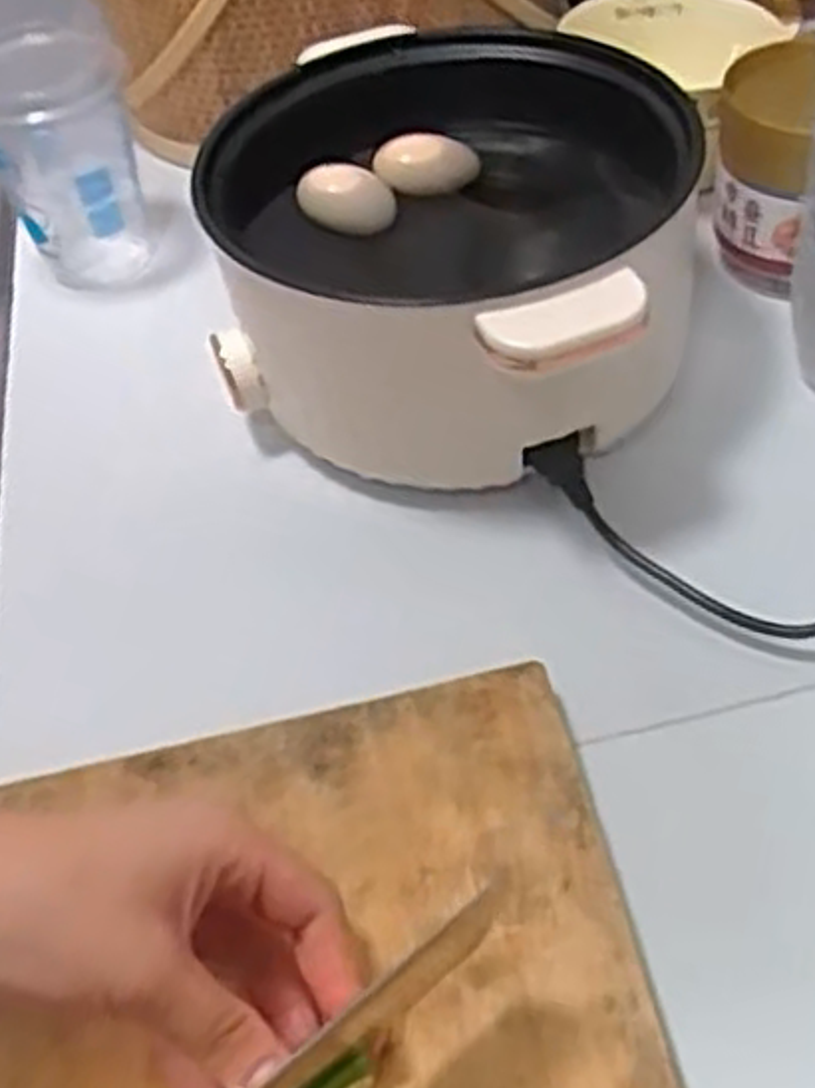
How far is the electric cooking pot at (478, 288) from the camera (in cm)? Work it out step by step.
Edge pixels: (191, 203), (698, 203)
Real size ≈ 24.3 cm
Apparent size = 698 - 191 = 507 px
Focal length ≈ 1260 px
Distance = focal length × real size / apparent size = 1260 × 24.3 / 507 = 60.4 cm
